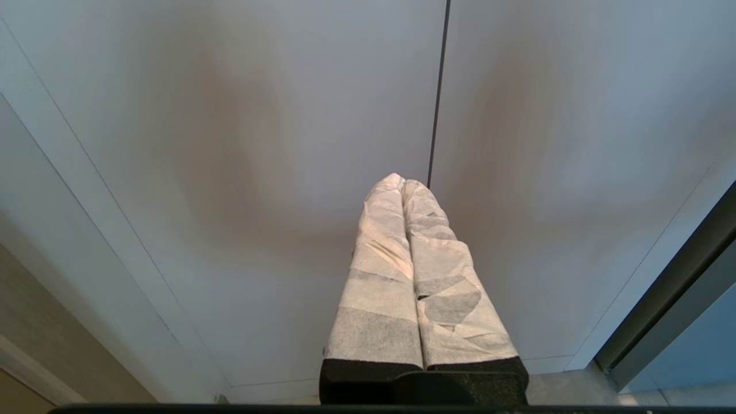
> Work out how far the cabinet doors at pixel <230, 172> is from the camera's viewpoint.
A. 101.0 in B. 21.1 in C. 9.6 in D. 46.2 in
B
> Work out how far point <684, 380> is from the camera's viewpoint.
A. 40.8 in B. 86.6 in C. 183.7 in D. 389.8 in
A
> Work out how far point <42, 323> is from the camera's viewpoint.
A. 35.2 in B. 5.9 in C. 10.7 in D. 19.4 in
D
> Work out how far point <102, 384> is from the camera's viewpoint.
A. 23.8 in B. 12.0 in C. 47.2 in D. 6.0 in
A
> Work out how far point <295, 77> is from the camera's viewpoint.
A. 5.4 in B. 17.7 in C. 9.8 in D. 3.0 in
B
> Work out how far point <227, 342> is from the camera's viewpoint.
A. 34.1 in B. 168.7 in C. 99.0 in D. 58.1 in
A
